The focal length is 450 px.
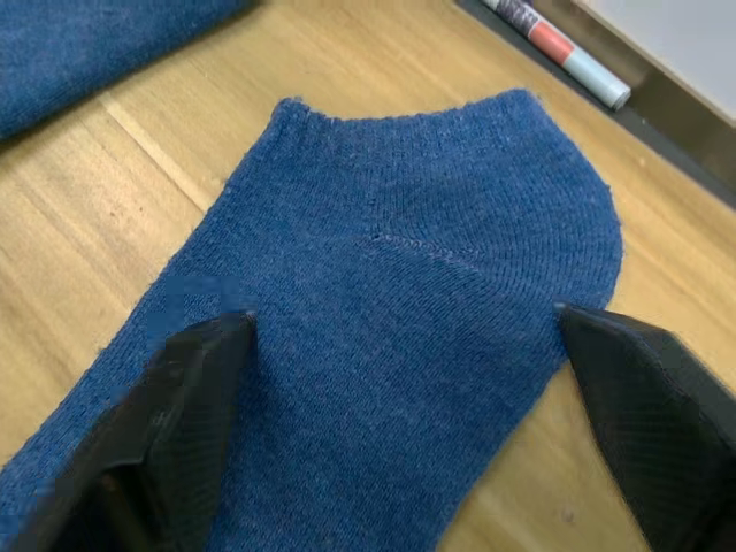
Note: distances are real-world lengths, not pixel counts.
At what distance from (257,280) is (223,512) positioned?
49 mm

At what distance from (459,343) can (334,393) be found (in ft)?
0.096

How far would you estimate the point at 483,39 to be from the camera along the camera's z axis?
0.547ft

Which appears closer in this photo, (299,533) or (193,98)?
(299,533)

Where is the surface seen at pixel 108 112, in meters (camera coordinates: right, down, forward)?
(-0.079, -0.048, 0.135)

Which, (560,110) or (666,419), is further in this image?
(560,110)

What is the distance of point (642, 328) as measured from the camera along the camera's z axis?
0.255ft

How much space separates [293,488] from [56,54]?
136mm

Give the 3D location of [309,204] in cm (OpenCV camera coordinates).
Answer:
(-1.5, -1.7, 11.5)

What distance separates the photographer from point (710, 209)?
13.8 cm

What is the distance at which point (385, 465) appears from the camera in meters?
0.090

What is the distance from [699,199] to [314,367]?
13.0 centimetres

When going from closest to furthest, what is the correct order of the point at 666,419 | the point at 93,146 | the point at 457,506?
the point at 666,419, the point at 457,506, the point at 93,146

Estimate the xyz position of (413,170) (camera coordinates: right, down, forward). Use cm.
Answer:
(1.2, -2.7, 11.9)

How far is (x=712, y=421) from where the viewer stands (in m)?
0.060

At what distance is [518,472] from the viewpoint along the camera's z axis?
10.3 cm

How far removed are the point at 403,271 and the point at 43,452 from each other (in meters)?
0.083

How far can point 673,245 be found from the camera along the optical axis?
13.3 centimetres

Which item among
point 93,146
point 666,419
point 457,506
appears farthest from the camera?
point 93,146

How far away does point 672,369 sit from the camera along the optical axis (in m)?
0.068

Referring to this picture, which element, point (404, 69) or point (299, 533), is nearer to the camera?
point (299, 533)

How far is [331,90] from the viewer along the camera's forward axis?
149mm

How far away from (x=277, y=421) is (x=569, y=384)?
0.230 feet
